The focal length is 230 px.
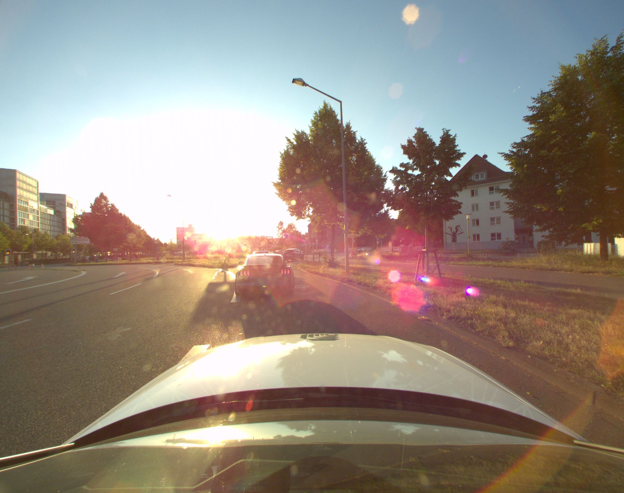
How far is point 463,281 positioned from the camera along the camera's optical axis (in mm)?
8590

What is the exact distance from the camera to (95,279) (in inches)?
521

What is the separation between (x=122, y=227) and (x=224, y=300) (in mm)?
59817

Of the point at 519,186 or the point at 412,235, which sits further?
the point at 412,235

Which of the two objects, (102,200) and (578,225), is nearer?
(578,225)

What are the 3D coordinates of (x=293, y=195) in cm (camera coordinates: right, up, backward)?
(-156, 336, -1607)

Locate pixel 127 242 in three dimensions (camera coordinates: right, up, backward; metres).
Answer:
(-42.90, 0.52, -53.01)

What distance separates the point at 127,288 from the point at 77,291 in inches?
62.1

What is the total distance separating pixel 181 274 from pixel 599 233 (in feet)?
73.8

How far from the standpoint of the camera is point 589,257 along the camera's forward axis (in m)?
12.4

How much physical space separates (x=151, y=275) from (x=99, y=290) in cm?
635

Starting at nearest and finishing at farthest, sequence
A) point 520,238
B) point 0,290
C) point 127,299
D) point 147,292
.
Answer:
point 127,299, point 147,292, point 0,290, point 520,238

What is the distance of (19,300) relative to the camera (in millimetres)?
7595

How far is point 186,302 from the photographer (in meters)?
6.72

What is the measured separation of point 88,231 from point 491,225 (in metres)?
76.4

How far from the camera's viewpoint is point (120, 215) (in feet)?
170

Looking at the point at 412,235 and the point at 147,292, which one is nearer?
the point at 147,292

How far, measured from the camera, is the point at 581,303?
5.26 metres

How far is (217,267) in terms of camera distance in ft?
68.7

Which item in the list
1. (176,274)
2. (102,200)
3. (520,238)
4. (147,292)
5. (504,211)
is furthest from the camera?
(102,200)

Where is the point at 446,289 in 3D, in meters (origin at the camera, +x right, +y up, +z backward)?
(4.03, -1.35, -7.25)

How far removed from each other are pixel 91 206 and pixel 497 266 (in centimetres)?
6937

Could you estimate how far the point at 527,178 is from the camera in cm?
1097
